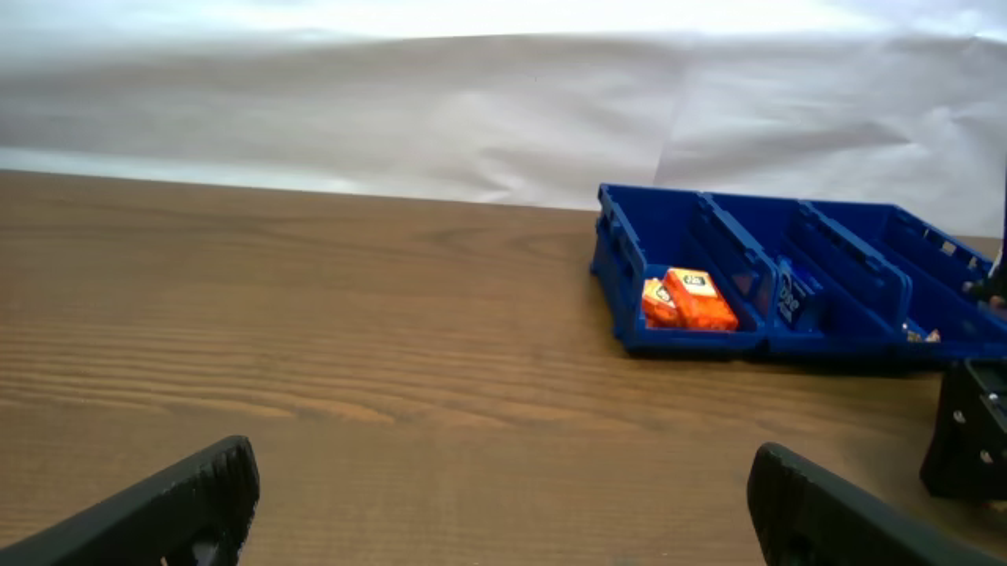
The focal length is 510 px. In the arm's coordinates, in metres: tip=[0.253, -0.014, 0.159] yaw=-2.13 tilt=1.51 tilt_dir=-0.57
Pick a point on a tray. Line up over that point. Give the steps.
Tray: pixel (691, 250)
Spot straight below the gripper: below the picture
Gap right in the picture: about 0.173 m
Gap up in the picture: about 0.364 m
Picture right, in the arm's axes = (cos(yaw), sin(yaw)) = (cos(-2.13), sin(-2.13)) = (-0.531, -0.848)
Picture up, in the arm's axes = (-sin(yaw), cos(yaw)) = (0.848, -0.531)
Move = gap right * picture right + gap up * picture up = 0.173 * (-0.531, -0.848) + 0.364 * (0.848, -0.531) = (0.217, -0.340) m
Target = tip + move = (0.253, -0.014) + (0.217, -0.340) = (0.470, -0.354) m
Length of the move = sqrt(0.217^2 + (-0.340)^2) = 0.403 m
Lined up before the move (within 0.02 m)? 0.403 >= 0.02, so no
